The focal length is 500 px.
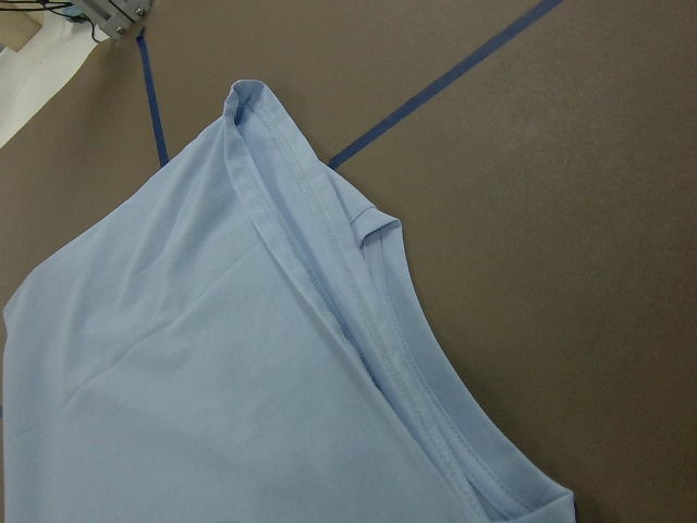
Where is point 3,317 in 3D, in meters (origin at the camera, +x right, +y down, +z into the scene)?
(-0.339, 0.057, 0.492)

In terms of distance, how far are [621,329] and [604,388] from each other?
1.03 inches

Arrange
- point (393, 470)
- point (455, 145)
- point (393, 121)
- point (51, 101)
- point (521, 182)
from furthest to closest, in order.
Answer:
point (51, 101), point (393, 121), point (455, 145), point (521, 182), point (393, 470)

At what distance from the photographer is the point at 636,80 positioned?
25.3 centimetres

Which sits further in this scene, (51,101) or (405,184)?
(51,101)

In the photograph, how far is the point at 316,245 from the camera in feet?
1.02

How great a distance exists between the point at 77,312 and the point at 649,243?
41.7 cm

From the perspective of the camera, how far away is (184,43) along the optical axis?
1.691 feet

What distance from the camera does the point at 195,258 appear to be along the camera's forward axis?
0.38 meters

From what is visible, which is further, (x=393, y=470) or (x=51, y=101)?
(x=51, y=101)

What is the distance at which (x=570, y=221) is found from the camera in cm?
24.4

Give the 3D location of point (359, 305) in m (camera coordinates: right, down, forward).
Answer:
(0.005, 0.025, 0.276)

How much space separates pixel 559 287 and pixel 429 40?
19.5 centimetres

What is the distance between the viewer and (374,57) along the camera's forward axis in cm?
36.0

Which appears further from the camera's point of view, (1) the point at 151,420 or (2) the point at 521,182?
(1) the point at 151,420

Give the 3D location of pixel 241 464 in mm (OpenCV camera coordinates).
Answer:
(-62, 117, 286)

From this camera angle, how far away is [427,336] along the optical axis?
260 millimetres

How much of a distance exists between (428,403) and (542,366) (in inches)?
2.22

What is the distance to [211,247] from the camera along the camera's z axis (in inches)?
14.59

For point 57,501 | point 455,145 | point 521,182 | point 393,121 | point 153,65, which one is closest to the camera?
point 521,182

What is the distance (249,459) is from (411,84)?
252 mm

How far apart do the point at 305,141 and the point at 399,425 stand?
20.7cm

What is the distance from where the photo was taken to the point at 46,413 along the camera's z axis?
39.5 centimetres
